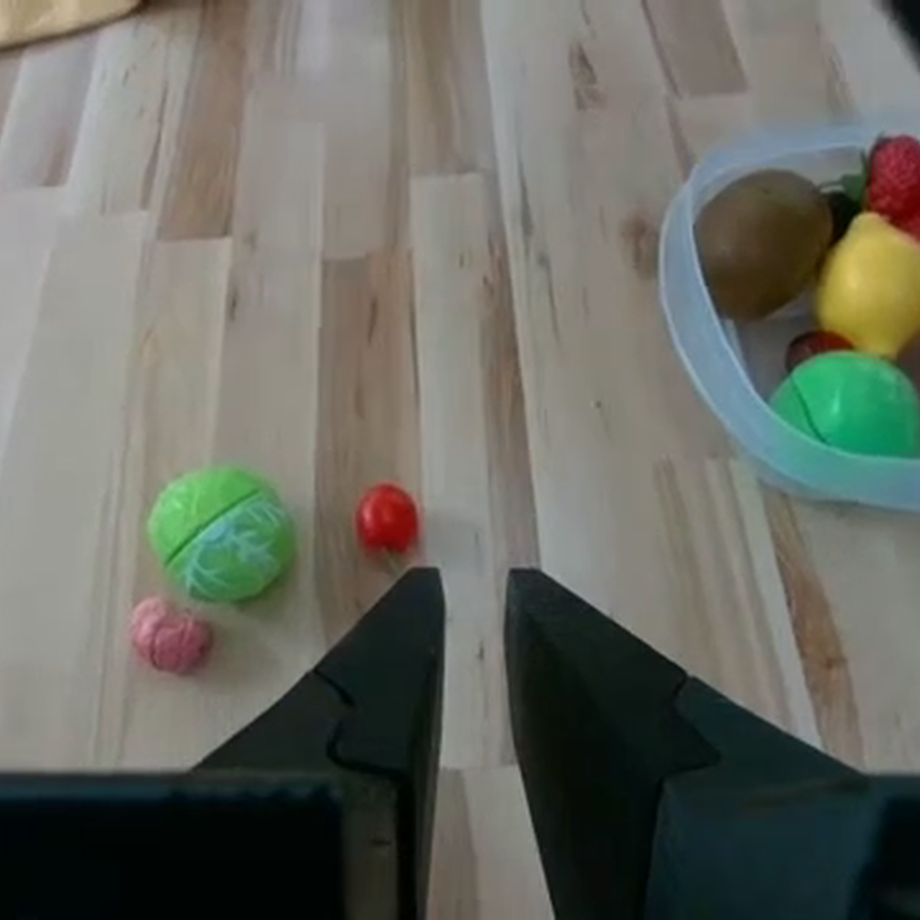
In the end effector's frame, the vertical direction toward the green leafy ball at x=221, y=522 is down.
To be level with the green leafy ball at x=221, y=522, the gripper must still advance 0.160 m.
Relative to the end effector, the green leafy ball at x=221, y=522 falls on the left.
